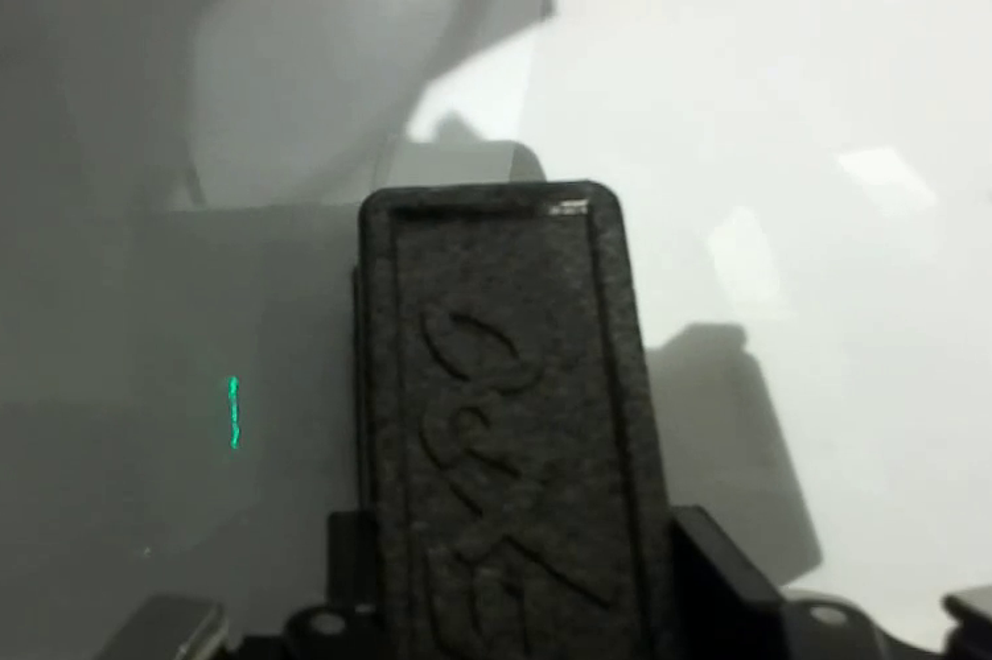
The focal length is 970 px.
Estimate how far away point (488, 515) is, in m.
0.152
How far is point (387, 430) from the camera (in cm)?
15.7
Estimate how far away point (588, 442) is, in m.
0.157
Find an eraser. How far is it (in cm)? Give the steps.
Position in the image: (506, 417)
Endpoints: (361, 501), (661, 464)
Span in the image = √((661 − 361)² + (501 − 464)²) = 302 px
Actual span ≈ 4.8 cm
Depth = focal length × actual span ÷ span in the image = 970 × 4.8 ÷ 302 = 15.4 cm
